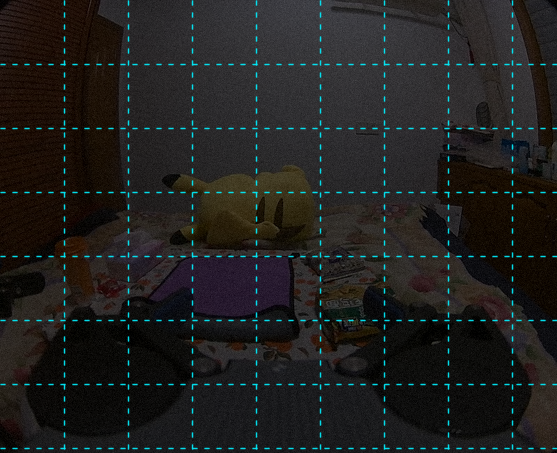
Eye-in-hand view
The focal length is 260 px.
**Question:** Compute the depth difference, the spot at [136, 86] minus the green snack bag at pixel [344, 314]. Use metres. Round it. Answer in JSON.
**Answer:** {"result_m": 1.3}

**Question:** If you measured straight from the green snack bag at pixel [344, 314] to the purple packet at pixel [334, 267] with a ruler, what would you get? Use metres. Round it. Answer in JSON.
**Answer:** {"result_m": 0.2}

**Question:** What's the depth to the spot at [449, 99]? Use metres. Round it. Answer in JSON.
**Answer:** {"result_m": 1.5}

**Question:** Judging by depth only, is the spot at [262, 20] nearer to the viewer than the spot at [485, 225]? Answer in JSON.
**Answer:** {"result": false}

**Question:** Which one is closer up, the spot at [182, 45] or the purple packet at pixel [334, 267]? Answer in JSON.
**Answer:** {"result": "purple packet at pixel [334, 267]"}

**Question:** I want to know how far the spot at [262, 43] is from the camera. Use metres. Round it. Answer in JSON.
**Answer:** {"result_m": 1.6}

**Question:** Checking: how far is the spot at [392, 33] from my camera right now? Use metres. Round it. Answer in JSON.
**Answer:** {"result_m": 1.4}

